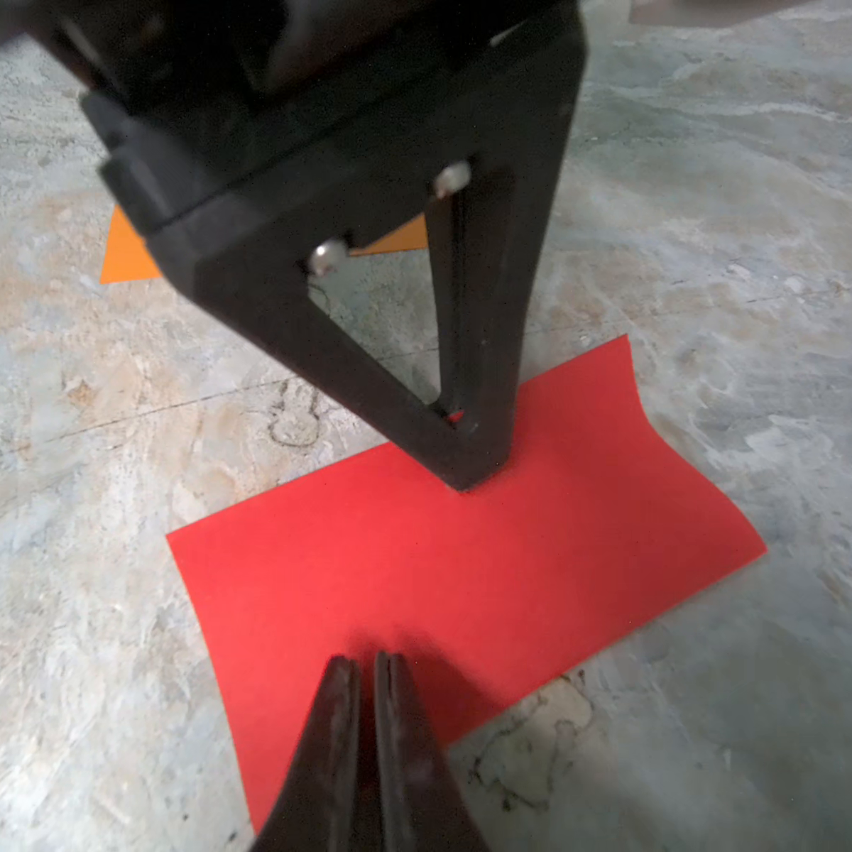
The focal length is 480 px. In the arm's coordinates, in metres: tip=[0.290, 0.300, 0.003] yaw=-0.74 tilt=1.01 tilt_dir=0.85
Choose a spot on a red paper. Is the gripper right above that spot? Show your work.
Red paper: at (438, 583)
Going straight down, the gripper lands at: (360, 694)
Error right in the picture ≈ 0.017 m
Error up in the picture ≈ 0.021 m
Picture right, in the arm's axes = (cos(yaw), sin(yaw)) = (cos(-0.74), sin(-0.74)) = (0.738, -0.674)
Picture up, in the arm's axes = (-sin(yaw), cos(yaw)) = (0.674, 0.738)
Move = error right * picture right + error up * picture up = 0.017 * (0.738, -0.674) + 0.021 * (0.674, 0.738) = (0.027, 0.004) m
New position = tip + move = (0.290, 0.300) + (0.027, 0.004) = (0.317, 0.304) m
Length of the move = sqrt(0.027^2 + 0.004^2) = 0.027 m
Lined up (within 0.02 m)? 0.027 >= 0.02, so no
